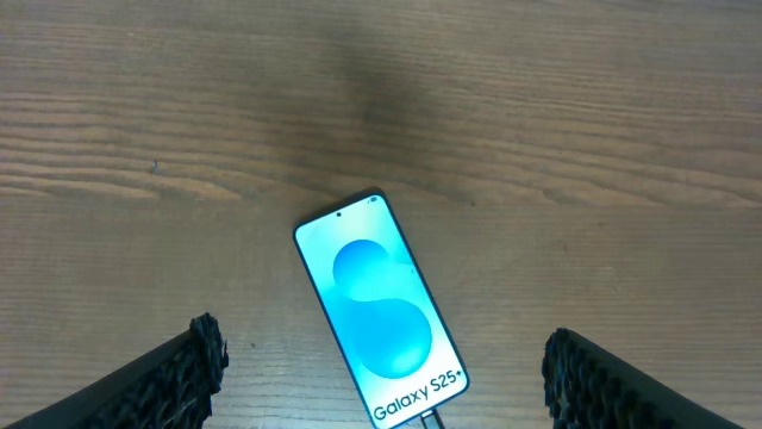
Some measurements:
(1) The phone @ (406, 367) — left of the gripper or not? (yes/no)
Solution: No.
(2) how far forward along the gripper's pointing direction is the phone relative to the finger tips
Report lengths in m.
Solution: Estimated 0.126 meters.
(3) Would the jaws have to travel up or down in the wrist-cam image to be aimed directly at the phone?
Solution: Move the hand down.
